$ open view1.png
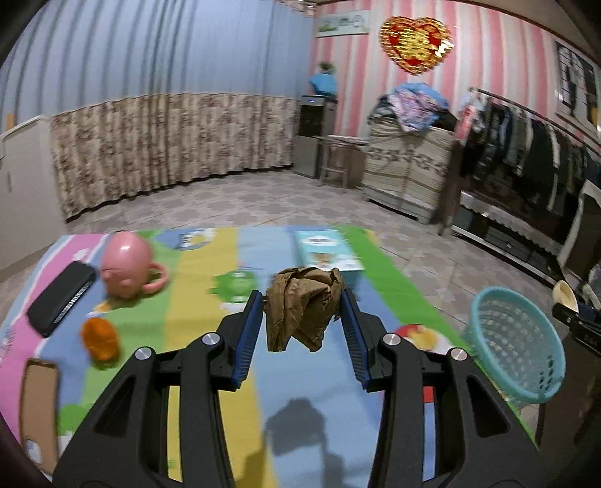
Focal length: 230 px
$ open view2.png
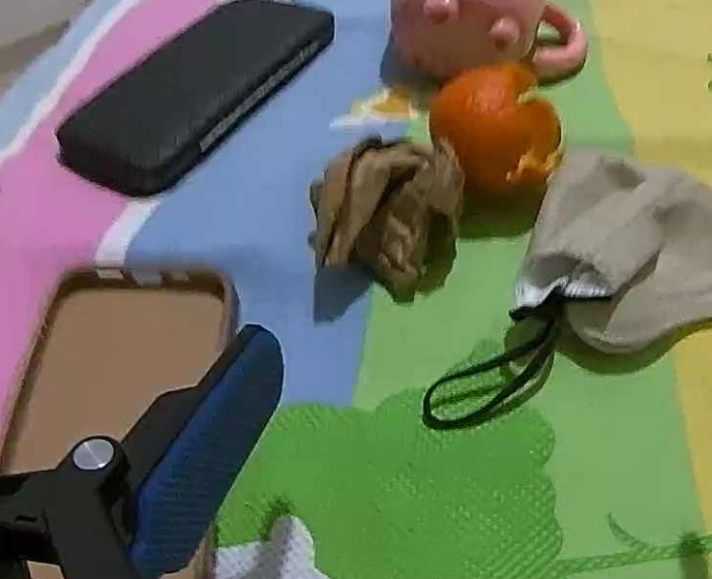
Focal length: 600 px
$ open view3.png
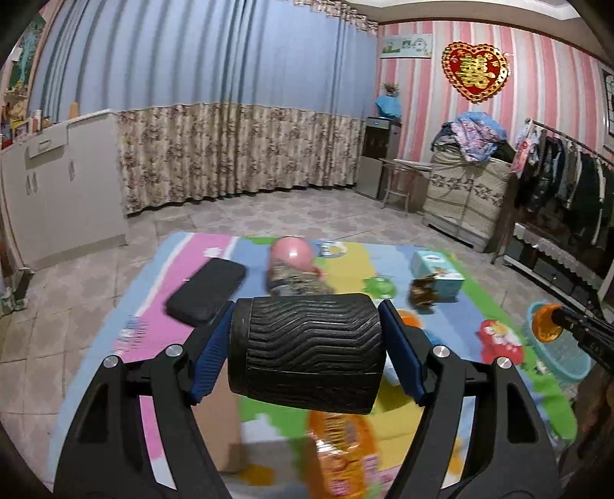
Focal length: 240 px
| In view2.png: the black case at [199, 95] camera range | 26.2 cm |
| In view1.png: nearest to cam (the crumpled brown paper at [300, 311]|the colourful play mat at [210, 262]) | The crumpled brown paper |
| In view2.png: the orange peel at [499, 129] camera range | 18.9 cm |
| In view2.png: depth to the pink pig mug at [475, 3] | 23.0 cm |
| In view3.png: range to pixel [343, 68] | 230.8 cm |
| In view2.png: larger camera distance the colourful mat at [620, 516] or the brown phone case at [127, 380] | The brown phone case |
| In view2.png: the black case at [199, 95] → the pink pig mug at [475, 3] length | 13.3 cm |
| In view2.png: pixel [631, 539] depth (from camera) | 13.4 cm |
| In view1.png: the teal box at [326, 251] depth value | 32.4 cm |
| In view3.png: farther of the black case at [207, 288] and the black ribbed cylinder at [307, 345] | The black case |
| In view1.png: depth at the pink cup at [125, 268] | 22.7 cm |
